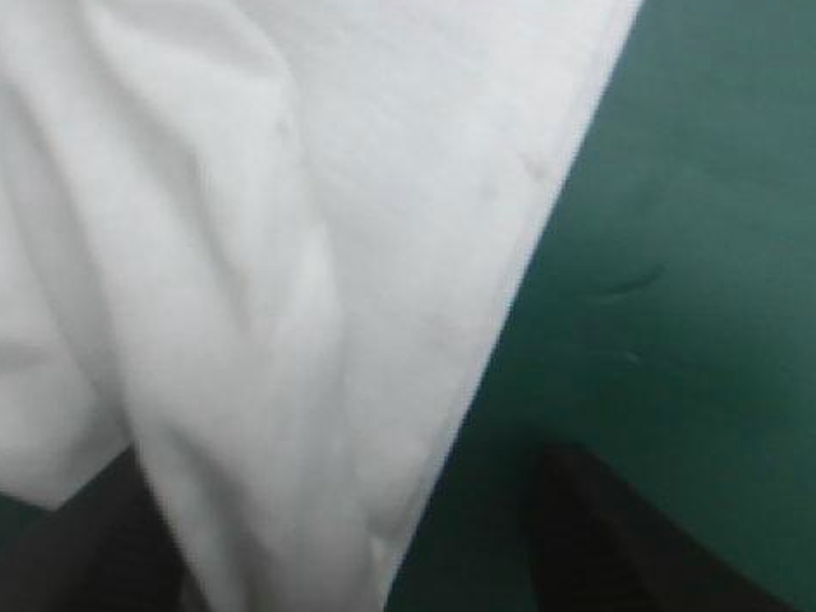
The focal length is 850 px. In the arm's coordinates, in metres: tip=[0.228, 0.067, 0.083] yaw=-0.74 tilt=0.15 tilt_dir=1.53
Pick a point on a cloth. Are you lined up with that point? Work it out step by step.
Cloth: at (30, 144)
Where the gripper would land: (359, 501)
Gap right in the picture ~ -0.042 m
Gap up in the picture ~ 0.051 m
Picture right, in the arm's axes = (cos(yaw), sin(yaw)) = (cos(-0.74), sin(-0.74)) = (0.738, -0.674)
Picture up, in the arm's axes = (-sin(yaw), cos(yaw)) = (0.674, 0.738)
Move = gap right * picture right + gap up * picture up = -0.042 * (0.738, -0.674) + 0.051 * (0.674, 0.738) = (0.003, 0.066) m
Goal = tip + move = (0.228, 0.067) + (0.003, 0.066) = (0.231, 0.133) m
Distance to move = sqrt(0.003**2 + 0.066**2) = 0.066 m
Lined up (within 0.02 m)? 0.066 >= 0.02, so no
